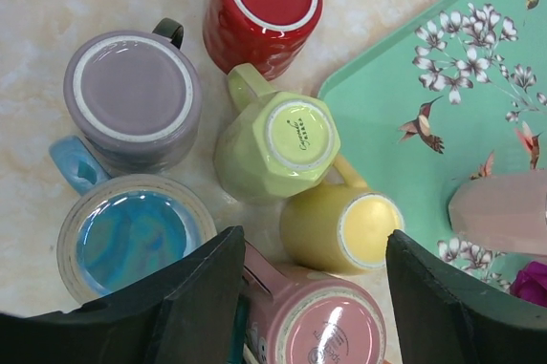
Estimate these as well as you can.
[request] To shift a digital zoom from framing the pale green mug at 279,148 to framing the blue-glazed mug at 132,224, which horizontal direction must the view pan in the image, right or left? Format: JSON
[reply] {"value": "left"}
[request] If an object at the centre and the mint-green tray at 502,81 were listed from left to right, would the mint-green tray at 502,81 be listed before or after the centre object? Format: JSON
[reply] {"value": "after"}
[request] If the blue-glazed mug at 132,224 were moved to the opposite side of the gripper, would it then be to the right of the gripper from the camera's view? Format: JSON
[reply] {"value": "yes"}
